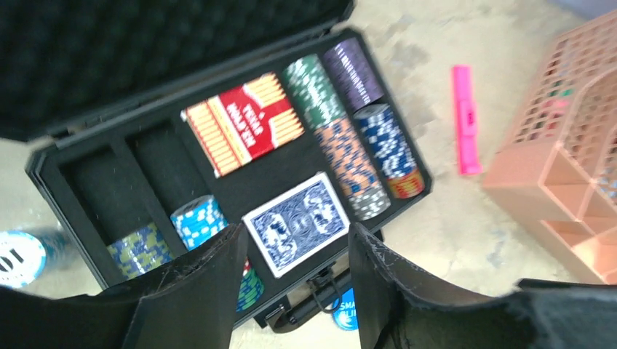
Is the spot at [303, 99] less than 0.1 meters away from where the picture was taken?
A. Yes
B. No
B.
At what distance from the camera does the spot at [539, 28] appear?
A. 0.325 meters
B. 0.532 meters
B.
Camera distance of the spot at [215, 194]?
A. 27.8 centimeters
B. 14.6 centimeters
A.
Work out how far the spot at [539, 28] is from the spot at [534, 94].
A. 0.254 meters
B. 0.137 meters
B.
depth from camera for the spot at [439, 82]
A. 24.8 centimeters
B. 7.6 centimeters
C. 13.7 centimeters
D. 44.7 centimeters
D.
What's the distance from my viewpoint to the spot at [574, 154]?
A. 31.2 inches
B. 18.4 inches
B.
